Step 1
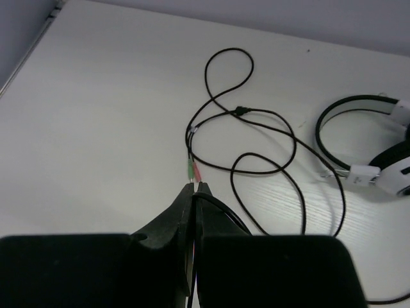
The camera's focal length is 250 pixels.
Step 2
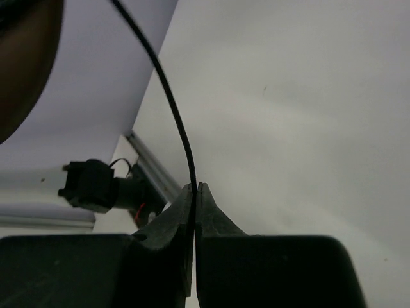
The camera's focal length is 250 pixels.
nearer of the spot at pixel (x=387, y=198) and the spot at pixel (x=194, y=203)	the spot at pixel (x=194, y=203)
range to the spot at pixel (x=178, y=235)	7.4 cm
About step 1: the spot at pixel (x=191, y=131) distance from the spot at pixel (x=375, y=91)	33.1 cm
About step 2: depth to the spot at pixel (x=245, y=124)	33.3 cm
